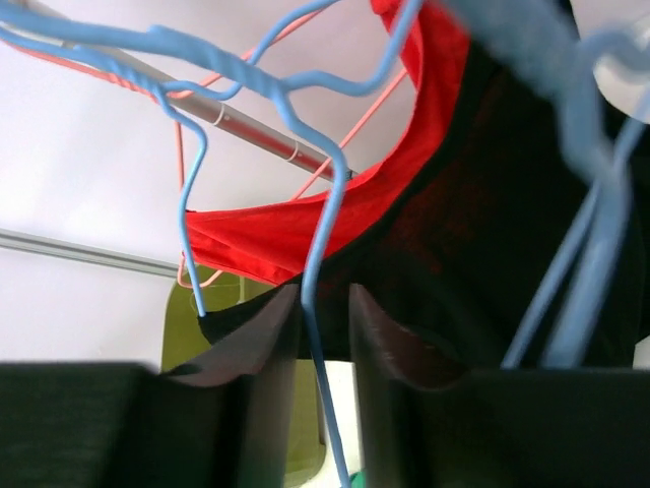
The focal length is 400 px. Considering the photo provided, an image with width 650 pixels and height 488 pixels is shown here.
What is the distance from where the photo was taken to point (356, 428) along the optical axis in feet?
1.91

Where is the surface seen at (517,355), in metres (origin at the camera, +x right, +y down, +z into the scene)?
(0.146, 0.081, 0.301)

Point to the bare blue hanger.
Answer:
(321, 244)

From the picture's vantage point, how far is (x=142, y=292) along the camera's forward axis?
3.138 feet

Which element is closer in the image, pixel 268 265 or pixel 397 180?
pixel 397 180

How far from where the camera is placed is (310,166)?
41.9 cm

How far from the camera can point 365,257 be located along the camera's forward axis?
0.25 m

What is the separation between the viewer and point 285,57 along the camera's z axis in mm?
463

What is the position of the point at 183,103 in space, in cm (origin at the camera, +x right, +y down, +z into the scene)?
(-11.9, -12.2, 32.8)

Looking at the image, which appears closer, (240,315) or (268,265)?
(240,315)

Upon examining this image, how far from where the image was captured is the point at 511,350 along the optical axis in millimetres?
302

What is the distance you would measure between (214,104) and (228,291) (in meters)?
0.52

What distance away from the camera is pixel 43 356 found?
775 millimetres

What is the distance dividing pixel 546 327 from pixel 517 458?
0.32m

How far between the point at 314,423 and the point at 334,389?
0.193 ft

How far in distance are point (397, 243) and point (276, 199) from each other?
1.721 ft

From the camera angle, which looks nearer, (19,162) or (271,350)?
(271,350)

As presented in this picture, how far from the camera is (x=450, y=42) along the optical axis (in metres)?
0.23
